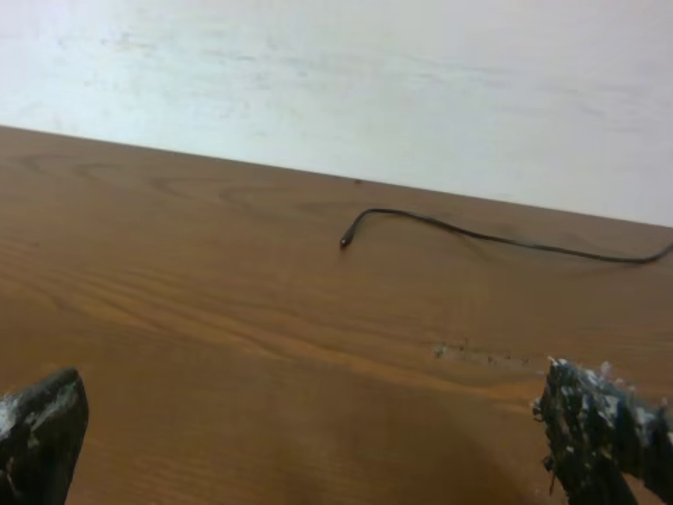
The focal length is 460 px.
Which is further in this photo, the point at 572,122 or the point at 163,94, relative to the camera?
the point at 163,94

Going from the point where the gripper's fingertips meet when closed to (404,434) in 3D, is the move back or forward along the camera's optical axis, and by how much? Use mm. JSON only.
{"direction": "forward", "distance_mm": 194}

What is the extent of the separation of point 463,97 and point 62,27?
1.755 feet

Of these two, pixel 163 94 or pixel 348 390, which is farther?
pixel 163 94

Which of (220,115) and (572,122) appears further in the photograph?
(220,115)

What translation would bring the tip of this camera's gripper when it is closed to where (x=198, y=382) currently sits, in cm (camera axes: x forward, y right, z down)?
(21.0, -8.7, 5.4)

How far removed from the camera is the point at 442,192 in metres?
0.610

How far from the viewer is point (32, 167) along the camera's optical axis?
1.851 feet

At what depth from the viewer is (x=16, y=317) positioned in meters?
0.336

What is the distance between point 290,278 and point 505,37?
0.361 m

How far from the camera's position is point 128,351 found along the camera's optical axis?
0.320 meters

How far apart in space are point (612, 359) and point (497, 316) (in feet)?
0.290

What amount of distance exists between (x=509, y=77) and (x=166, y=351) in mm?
470

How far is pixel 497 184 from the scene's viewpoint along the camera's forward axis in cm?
59.7

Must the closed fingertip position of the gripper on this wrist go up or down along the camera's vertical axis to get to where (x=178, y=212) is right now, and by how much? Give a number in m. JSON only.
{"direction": "up", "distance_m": 0.079}

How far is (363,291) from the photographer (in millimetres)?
412

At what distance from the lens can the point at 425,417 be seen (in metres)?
0.302

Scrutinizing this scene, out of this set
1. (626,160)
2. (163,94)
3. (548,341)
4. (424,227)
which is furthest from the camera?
(163,94)

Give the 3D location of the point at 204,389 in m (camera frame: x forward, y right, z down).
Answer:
(0.300, -0.089, 0.092)

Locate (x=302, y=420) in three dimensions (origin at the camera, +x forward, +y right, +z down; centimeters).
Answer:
(28.9, -2.2, 10.7)

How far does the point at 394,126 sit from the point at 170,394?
42.5 cm

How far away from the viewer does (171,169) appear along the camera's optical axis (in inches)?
23.42

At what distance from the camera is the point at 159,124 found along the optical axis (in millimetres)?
632

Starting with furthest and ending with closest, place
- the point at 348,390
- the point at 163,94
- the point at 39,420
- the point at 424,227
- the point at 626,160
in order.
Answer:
the point at 163,94, the point at 626,160, the point at 424,227, the point at 348,390, the point at 39,420

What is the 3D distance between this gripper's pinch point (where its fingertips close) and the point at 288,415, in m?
0.210

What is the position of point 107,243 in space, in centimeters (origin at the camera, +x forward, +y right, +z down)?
(43.5, -22.7, -0.9)

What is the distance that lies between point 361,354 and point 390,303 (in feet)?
0.231
